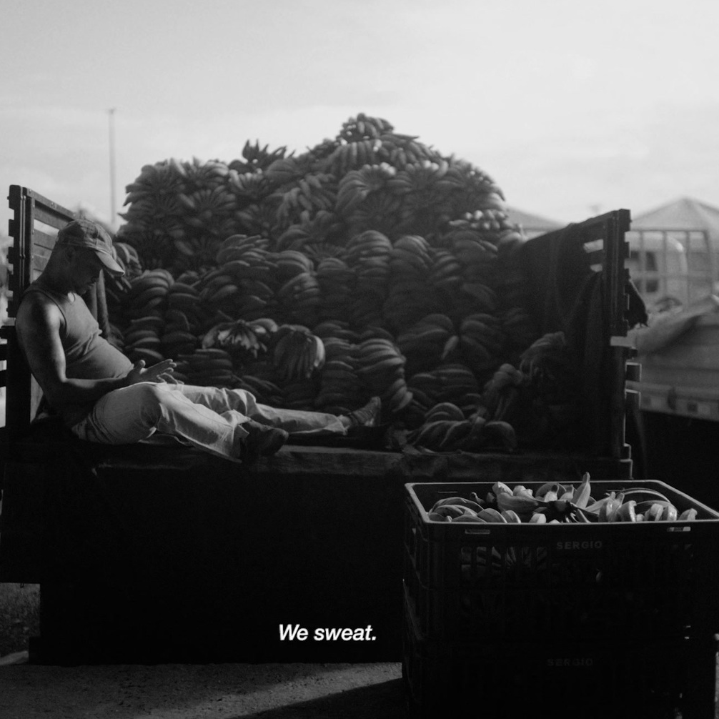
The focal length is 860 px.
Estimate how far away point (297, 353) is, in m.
4.812
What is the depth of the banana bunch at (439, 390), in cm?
476.2
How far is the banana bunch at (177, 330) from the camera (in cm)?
502.7
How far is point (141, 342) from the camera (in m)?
4.988
